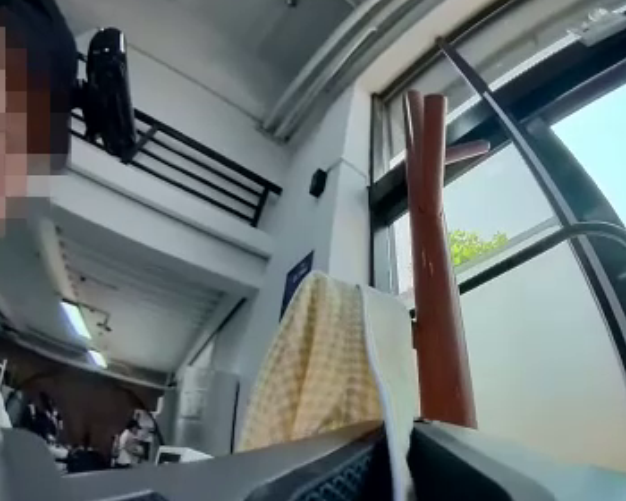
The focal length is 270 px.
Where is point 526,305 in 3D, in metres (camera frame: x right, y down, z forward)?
(0.689, 0.171, 0.687)

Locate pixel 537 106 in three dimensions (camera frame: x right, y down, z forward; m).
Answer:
(0.978, -0.742, 0.922)

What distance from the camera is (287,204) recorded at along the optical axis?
8.379ft

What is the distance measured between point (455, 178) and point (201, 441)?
7.308ft

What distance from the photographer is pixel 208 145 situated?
299.9 cm

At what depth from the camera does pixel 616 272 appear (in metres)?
0.42

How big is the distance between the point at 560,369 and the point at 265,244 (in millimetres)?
2182

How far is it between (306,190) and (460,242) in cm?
137.4

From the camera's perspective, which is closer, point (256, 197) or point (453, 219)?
point (453, 219)

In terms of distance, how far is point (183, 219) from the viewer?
2133mm

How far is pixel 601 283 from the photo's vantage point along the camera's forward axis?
1.432ft

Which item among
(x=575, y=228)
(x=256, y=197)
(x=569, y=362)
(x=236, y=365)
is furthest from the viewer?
(x=256, y=197)

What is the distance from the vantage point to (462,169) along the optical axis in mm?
1260

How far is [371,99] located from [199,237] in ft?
7.24

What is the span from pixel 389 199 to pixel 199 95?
3.04 metres

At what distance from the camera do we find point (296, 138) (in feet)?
12.09

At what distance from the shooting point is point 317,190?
1.82 m

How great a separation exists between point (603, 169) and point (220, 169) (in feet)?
9.98

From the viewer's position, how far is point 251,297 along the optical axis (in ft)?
7.60

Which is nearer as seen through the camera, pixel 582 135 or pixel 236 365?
pixel 582 135

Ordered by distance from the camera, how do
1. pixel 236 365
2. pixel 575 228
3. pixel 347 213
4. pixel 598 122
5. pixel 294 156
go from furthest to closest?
pixel 294 156 → pixel 236 365 → pixel 347 213 → pixel 598 122 → pixel 575 228

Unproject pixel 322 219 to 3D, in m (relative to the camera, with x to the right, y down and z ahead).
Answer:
(0.052, -0.179, 1.595)

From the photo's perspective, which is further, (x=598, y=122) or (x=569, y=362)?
(x=598, y=122)
